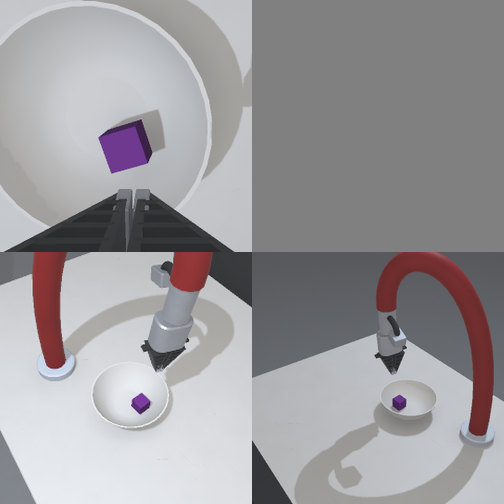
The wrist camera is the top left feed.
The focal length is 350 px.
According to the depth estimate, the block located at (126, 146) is 9.8 inches from the camera.
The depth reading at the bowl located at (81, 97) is 11.0 inches.
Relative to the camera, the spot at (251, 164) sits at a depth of 10.5 inches.
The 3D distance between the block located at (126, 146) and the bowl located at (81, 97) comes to 2.4 inches.
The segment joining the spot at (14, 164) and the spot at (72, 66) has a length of 3.4 inches.
